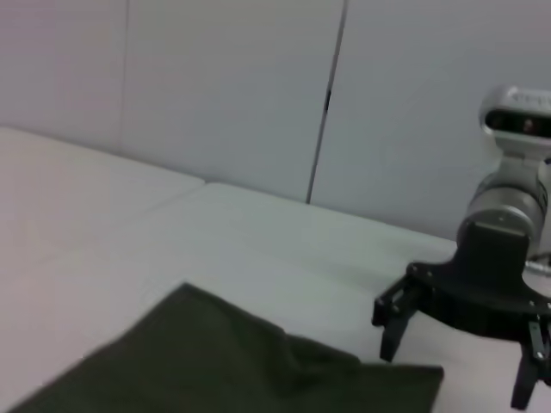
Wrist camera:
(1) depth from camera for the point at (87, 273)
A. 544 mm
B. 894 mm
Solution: A. 544 mm
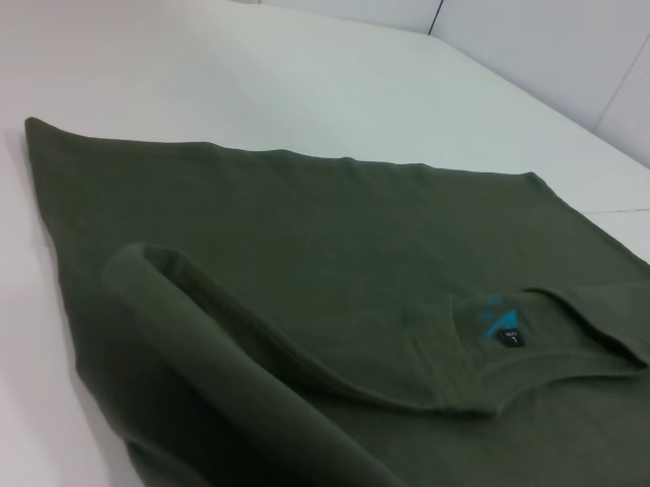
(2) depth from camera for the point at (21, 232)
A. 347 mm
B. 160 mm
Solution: A. 347 mm
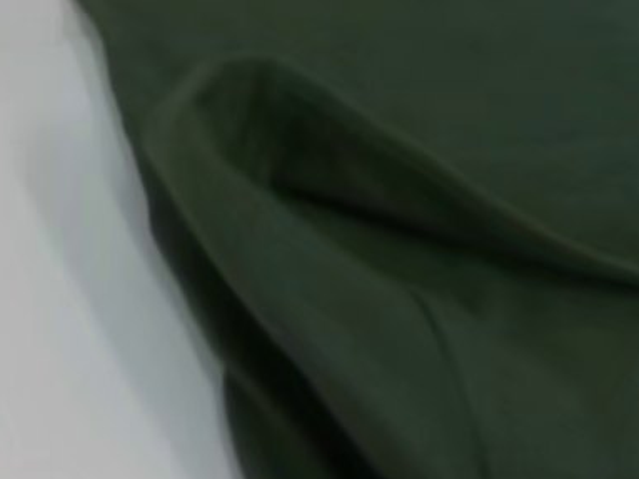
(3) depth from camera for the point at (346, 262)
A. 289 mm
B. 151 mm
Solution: A. 289 mm
